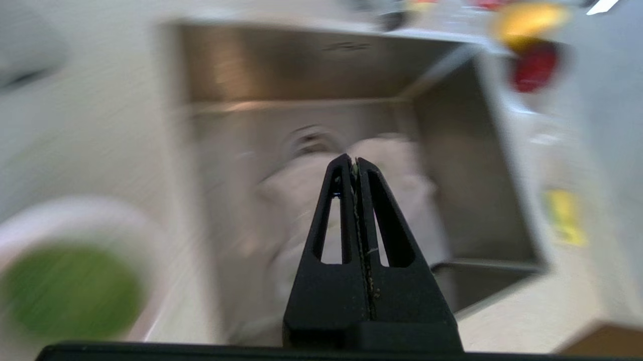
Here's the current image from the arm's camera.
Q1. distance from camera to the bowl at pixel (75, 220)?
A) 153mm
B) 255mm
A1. B

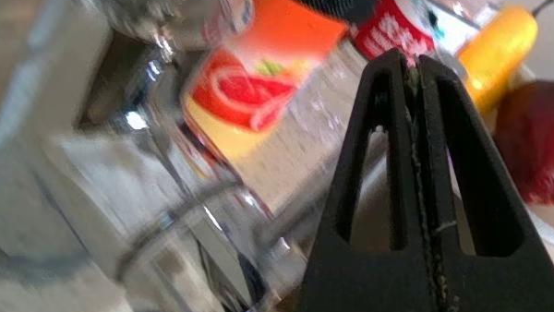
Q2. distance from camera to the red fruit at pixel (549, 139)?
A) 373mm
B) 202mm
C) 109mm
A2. A

